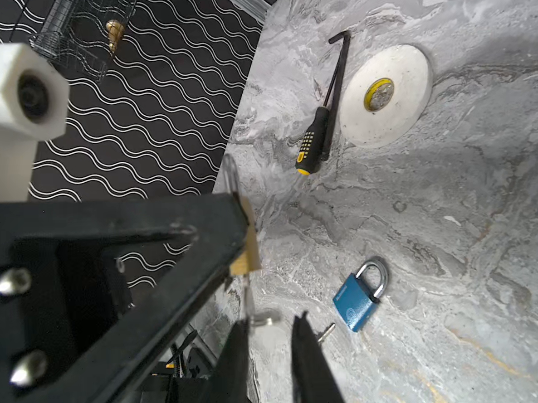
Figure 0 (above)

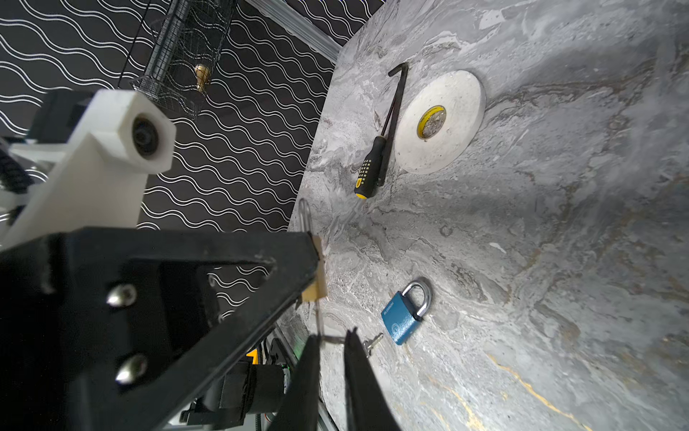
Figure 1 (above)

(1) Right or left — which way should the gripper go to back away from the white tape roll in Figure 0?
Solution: left
